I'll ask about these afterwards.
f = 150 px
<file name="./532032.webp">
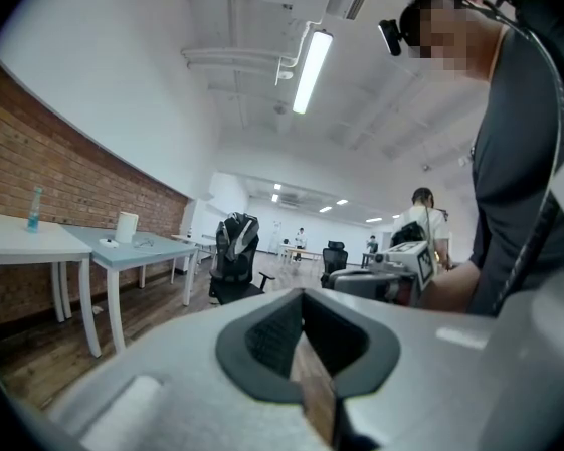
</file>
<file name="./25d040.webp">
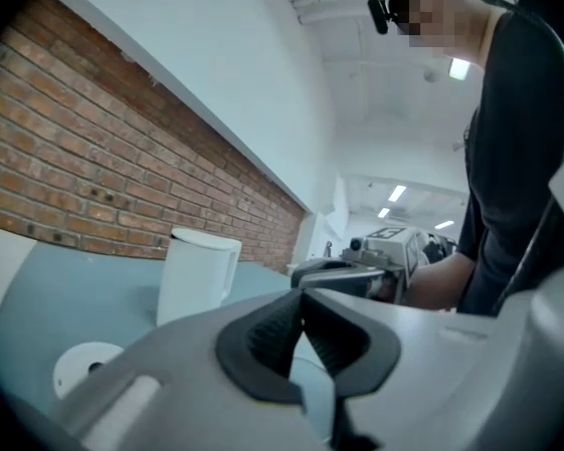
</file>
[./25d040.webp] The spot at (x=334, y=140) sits 7 ft from the camera.
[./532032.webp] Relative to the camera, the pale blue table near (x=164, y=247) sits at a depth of 4 ft.
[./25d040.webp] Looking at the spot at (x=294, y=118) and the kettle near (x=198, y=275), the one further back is the spot at (x=294, y=118).
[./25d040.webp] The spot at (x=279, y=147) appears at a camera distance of 3 ft.
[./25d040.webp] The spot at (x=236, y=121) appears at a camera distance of 2 ft.
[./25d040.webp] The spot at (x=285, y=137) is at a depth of 3 ft.
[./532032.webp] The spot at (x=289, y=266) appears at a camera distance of 16 ft.
